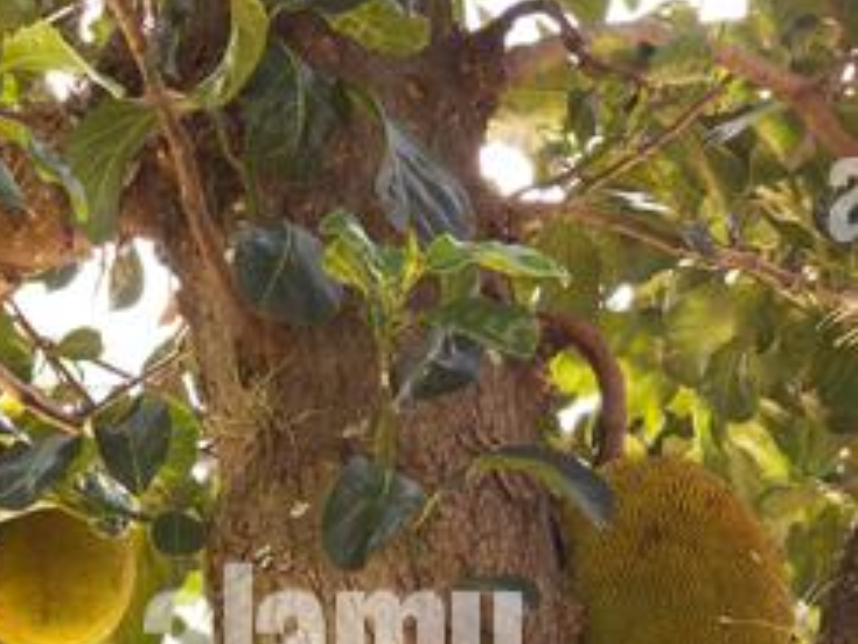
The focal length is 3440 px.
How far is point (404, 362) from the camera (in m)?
3.439
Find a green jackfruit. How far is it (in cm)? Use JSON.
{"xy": [684, 628], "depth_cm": 402.6}
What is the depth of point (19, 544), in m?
3.957
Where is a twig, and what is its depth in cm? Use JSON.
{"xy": [688, 253], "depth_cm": 403.9}
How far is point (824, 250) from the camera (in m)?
4.201
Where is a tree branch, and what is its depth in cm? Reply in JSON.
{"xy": [600, 372], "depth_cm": 430.7}
